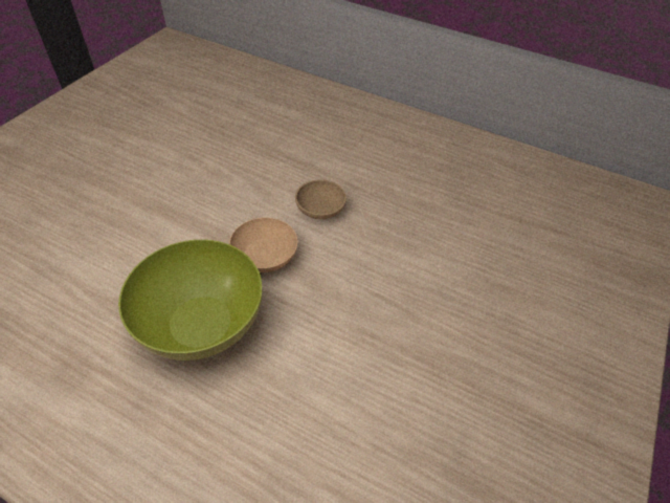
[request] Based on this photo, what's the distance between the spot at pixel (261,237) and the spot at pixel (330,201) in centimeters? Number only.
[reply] 14
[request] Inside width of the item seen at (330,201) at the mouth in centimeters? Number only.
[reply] 8
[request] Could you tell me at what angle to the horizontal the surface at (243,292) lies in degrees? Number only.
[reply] 47
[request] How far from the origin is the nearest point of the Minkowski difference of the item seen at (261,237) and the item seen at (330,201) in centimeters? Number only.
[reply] 4
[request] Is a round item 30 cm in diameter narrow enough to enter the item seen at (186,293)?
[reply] no
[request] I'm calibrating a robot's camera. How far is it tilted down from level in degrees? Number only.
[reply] 49
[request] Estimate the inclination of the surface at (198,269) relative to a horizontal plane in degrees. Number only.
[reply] 51
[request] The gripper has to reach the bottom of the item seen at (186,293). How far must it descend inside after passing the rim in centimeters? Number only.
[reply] 7
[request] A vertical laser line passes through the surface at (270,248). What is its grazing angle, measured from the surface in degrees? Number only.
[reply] 90
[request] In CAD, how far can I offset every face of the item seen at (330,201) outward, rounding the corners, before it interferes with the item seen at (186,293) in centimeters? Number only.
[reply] 16
